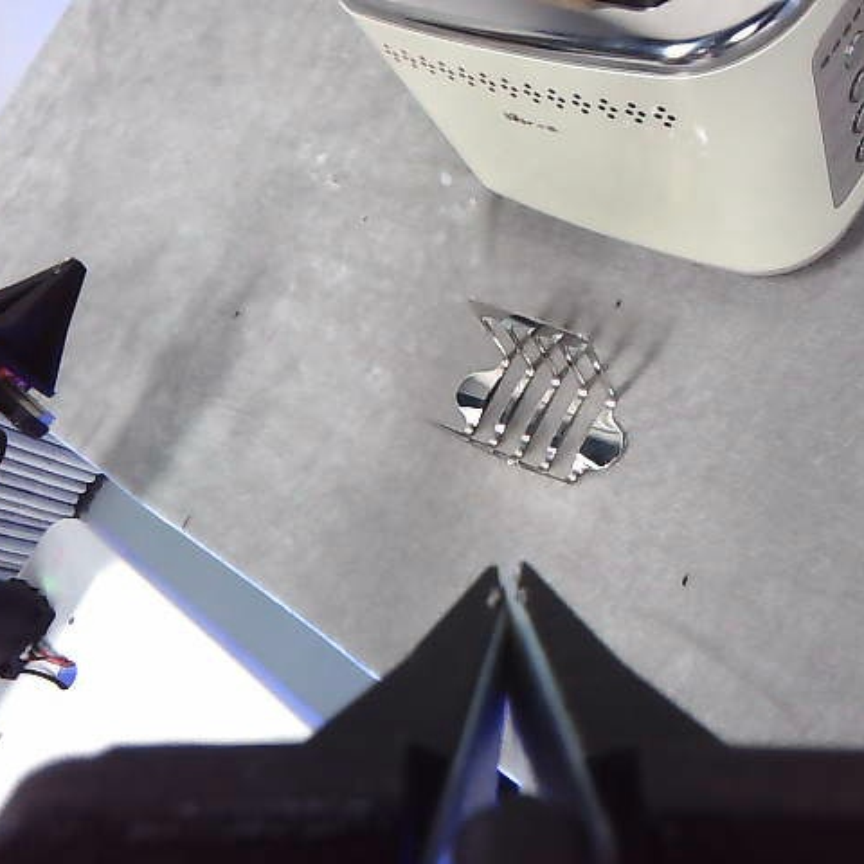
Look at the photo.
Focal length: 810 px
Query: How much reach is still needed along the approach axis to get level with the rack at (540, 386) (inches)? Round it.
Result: 14 inches.
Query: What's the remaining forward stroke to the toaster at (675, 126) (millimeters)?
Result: 243 millimeters.
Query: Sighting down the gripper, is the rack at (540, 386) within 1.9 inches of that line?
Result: No.
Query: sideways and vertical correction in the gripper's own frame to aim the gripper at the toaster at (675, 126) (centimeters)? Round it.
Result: Right: 7 centimeters, up: 7 centimeters.
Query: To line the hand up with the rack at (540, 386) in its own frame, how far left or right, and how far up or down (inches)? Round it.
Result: Right: 1 inch, down: 3 inches.
